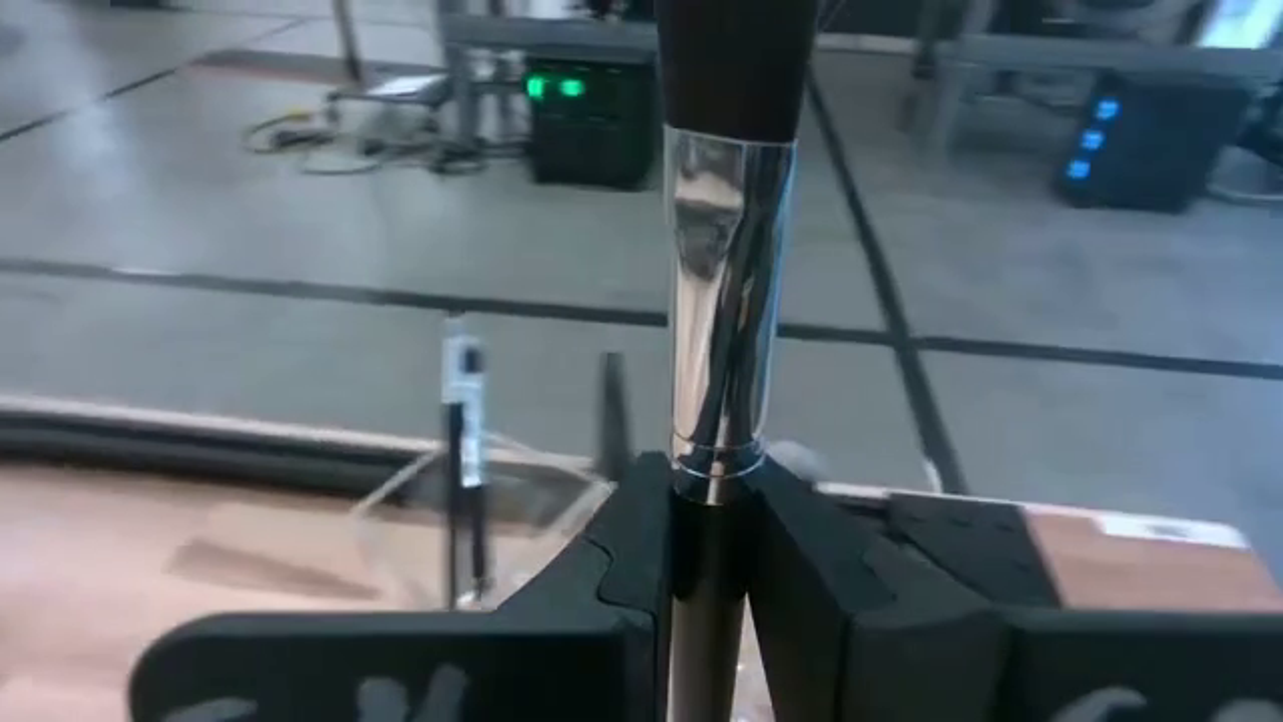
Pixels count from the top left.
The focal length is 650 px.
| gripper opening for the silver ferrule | 0.013 meters. |
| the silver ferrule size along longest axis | 0.046 meters. |
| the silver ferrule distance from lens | 0.071 meters. |
